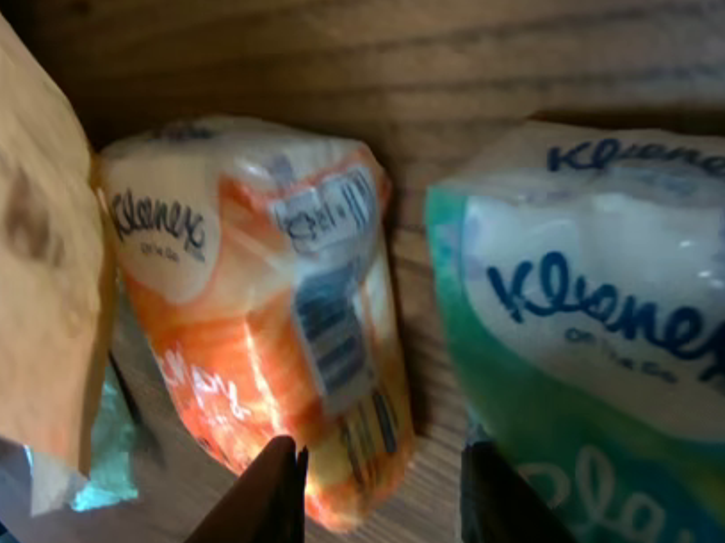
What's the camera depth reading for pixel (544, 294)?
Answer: ~0.069 m
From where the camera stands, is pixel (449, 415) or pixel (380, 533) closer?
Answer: pixel (449, 415)
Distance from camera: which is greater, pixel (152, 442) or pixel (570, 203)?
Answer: pixel (152, 442)
